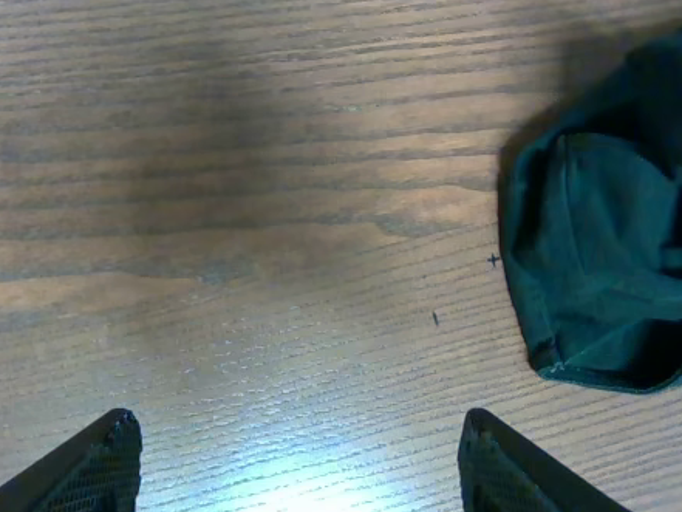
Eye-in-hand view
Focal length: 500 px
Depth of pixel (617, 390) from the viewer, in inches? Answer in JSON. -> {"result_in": 9.1}
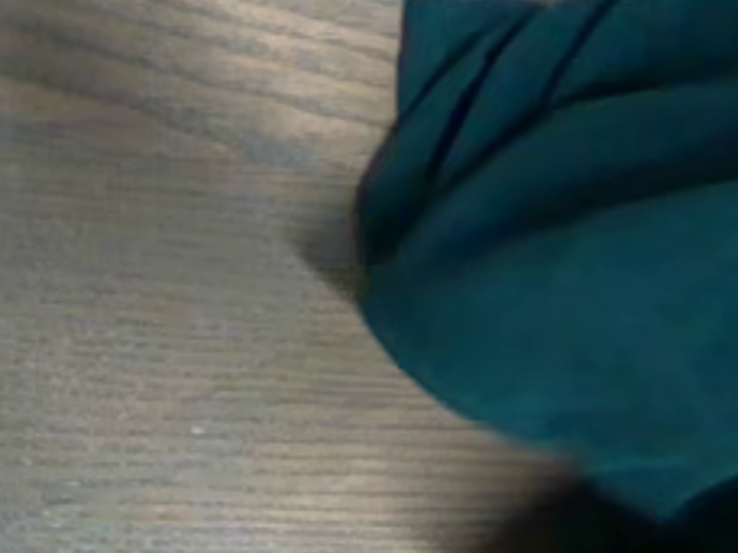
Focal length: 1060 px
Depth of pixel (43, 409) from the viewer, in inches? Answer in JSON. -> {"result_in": 11.2}
